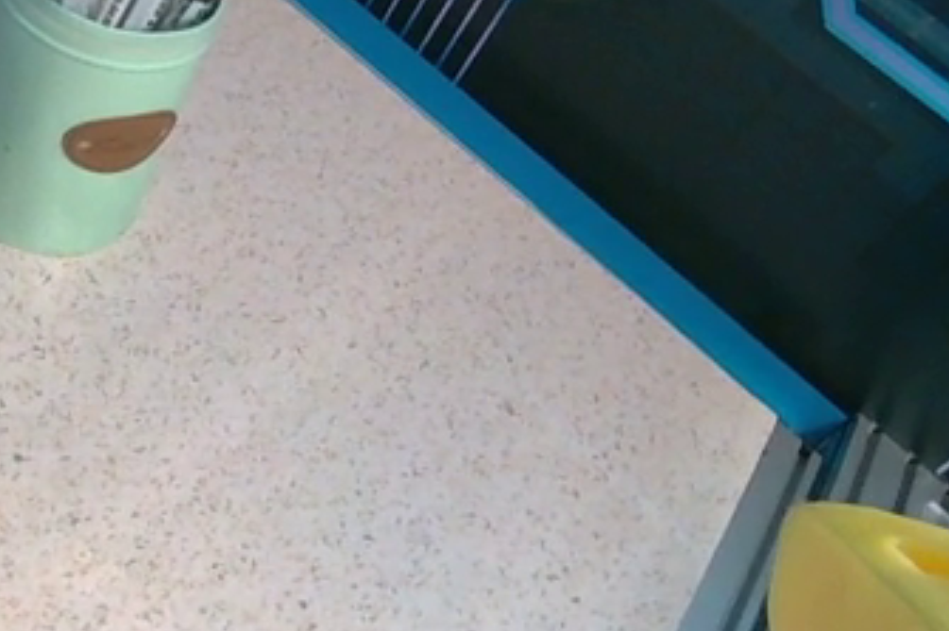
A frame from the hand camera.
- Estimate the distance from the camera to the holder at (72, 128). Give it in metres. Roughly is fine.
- 0.51 m
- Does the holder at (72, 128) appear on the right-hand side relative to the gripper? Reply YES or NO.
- NO
